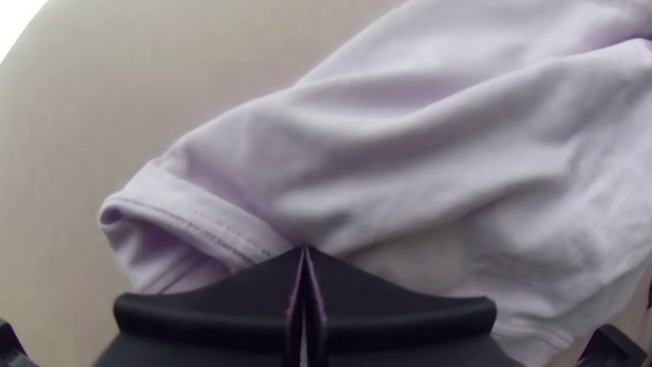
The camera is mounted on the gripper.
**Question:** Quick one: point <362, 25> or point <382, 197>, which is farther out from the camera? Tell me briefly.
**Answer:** Probably point <362, 25>.

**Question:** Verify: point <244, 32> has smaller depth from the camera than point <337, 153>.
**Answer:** No

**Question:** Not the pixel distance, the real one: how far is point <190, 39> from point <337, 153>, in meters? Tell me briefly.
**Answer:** About 0.11 m, straight-line.

